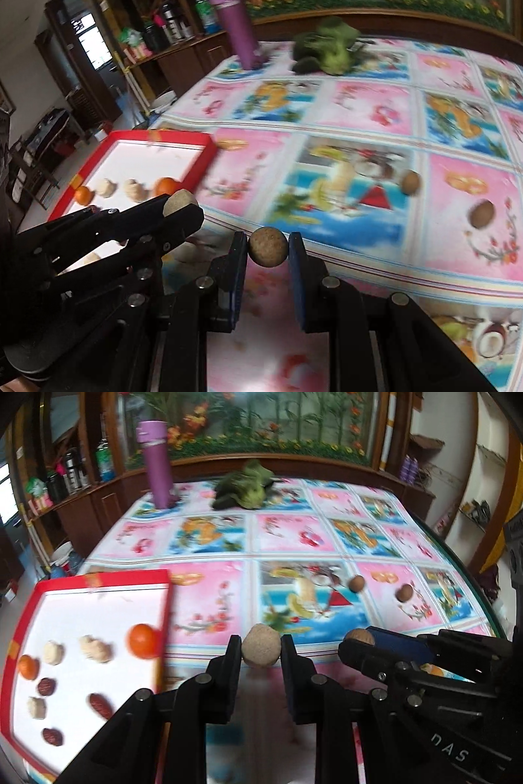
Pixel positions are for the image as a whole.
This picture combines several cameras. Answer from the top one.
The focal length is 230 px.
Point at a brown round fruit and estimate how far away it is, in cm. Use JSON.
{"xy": [268, 250], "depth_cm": 11.1}
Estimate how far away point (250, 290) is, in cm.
16.3
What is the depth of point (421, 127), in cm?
22.3
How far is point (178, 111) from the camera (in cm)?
40.4
